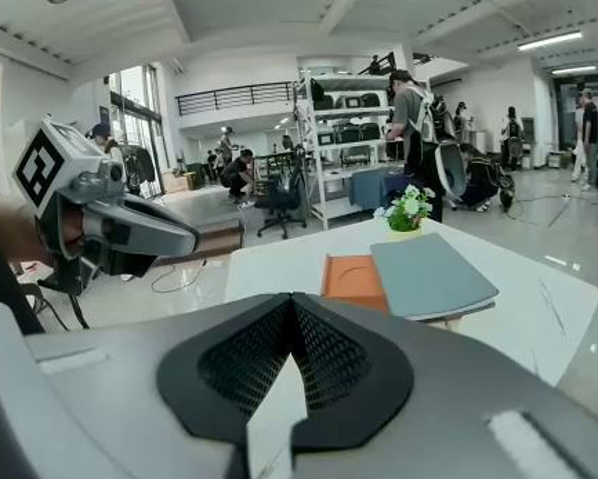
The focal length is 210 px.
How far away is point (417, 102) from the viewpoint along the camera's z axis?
1.298 metres

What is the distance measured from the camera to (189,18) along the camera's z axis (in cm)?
138.0

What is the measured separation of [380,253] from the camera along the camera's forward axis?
40.7 cm

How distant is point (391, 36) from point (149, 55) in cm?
370.5

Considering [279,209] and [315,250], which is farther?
[279,209]

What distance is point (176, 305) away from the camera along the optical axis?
1629 millimetres

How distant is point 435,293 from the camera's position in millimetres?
270

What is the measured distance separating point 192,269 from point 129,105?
4693 millimetres

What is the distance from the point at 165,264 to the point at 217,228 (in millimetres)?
789

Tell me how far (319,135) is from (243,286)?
7.469 ft

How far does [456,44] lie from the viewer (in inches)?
93.15

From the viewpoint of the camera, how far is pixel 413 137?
146.0 centimetres

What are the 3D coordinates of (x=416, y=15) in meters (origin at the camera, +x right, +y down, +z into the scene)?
(1.824, -3.172, 1.729)

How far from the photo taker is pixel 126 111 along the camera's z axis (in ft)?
11.333

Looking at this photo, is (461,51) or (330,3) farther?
(461,51)

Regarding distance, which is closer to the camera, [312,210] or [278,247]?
[278,247]

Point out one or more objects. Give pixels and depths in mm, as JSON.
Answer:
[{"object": "notebook", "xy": [431, 274], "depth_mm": 309}, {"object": "block", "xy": [352, 279], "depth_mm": 381}]

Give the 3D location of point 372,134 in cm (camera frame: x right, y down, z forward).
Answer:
(99.7, -136.6, 245.9)
